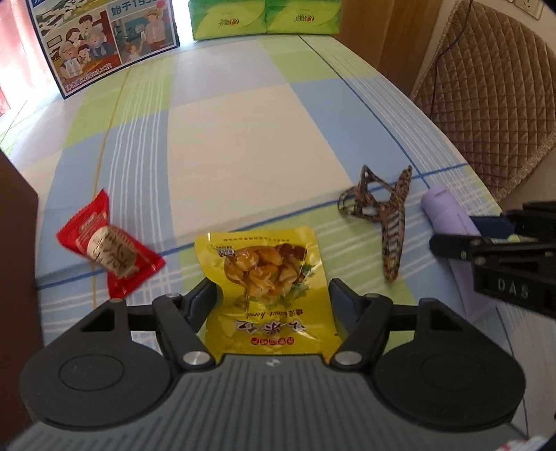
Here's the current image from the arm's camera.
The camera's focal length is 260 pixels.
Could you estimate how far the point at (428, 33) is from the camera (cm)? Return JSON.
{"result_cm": 52.6}
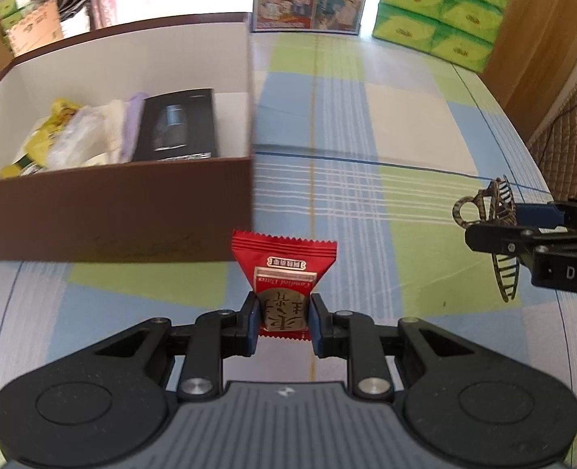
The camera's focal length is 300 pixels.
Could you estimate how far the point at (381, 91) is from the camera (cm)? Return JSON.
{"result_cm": 39.7}
